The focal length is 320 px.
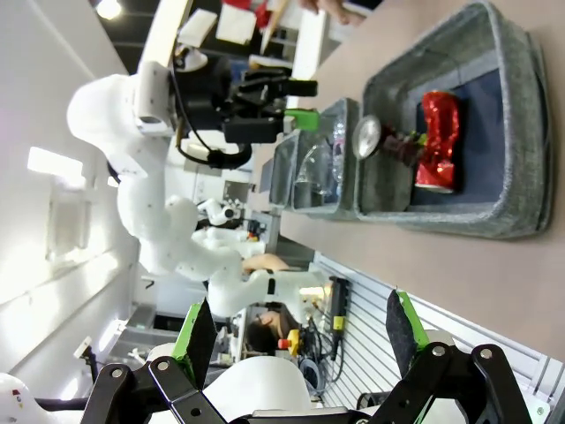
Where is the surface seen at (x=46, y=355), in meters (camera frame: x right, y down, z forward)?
(-2.183, 1.257, 2.244)

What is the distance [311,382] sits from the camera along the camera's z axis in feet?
3.450

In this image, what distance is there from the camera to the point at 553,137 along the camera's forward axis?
0.216 meters

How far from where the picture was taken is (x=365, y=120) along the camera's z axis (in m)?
0.411

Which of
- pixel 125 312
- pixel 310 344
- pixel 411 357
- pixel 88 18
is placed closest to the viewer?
pixel 411 357

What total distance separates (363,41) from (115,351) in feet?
16.892

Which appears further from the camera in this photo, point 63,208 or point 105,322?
point 105,322

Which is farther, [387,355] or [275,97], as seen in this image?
[387,355]

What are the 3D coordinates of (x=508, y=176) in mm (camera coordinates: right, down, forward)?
(175, -34, 204)

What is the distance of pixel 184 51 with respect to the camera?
0.318 meters

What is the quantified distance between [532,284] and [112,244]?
16.557 ft

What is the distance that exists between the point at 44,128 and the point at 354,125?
262.6 cm

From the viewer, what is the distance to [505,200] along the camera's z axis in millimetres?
208

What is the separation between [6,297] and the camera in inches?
66.22

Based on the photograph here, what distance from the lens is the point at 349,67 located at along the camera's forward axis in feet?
2.516

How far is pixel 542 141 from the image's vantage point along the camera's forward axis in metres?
0.212

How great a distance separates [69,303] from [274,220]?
2.449 m

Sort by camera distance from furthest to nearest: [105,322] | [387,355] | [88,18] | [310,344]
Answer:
1. [105,322]
2. [88,18]
3. [310,344]
4. [387,355]

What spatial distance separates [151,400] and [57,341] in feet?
11.431

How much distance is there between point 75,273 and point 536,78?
3792 mm

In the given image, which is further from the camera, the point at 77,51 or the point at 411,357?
the point at 77,51

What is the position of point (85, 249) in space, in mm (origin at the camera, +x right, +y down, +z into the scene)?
(-2306, 344, 3319)

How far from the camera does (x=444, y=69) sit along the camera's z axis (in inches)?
14.36
